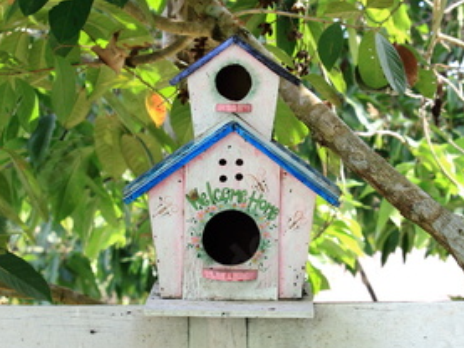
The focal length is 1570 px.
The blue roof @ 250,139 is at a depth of 1845 millimetres.
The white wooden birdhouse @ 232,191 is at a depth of 1860 millimetres.
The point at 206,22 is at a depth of 2182 millimetres.
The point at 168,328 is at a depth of 1861 millimetres.
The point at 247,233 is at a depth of 1916 millimetres.
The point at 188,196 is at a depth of 1859 millimetres.
